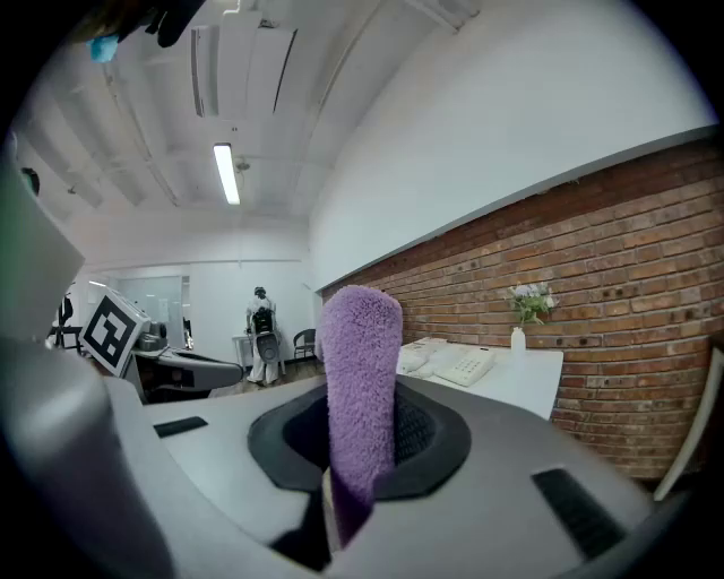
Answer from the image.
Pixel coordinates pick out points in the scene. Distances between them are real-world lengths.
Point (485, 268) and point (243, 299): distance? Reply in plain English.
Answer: The Euclidean distance from point (485, 268) to point (243, 299) measures 3.61m.
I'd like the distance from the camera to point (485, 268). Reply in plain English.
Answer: Point (485, 268) sits 0.78m from the camera.
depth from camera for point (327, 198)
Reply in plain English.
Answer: In this image, the depth of point (327, 198) is roughly 2.48m.
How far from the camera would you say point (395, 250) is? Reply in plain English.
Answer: From the viewpoint of this photo, point (395, 250) is 1.23m away.
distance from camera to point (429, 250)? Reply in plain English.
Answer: From the viewpoint of this photo, point (429, 250) is 1.11m away.
